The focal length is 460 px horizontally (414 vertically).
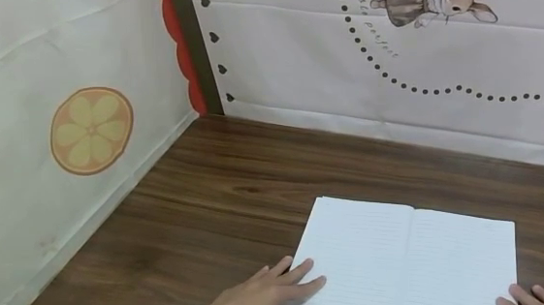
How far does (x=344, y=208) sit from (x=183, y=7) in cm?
40.9

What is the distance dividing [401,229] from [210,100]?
43.4cm

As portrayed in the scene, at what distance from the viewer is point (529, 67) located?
0.59 metres

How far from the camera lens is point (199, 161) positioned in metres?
0.79

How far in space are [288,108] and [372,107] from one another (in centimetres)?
15.3

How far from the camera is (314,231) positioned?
0.63 meters

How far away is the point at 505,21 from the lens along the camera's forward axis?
22.24 inches

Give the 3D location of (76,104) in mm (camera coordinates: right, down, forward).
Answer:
(-234, -67, 640)

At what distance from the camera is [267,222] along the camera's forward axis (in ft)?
2.16

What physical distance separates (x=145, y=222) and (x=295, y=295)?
26.2 cm

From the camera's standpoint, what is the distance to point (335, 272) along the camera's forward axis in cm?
57.7

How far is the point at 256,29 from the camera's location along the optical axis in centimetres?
71.5

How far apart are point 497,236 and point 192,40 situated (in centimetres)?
56.9

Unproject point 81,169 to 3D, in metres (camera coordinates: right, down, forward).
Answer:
(-0.239, 0.024, 0.671)

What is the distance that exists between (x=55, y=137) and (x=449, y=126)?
1.767ft

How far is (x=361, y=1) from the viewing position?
616mm

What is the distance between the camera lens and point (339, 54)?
0.69 metres

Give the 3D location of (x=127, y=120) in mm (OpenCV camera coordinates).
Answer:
(-197, -51, 710)
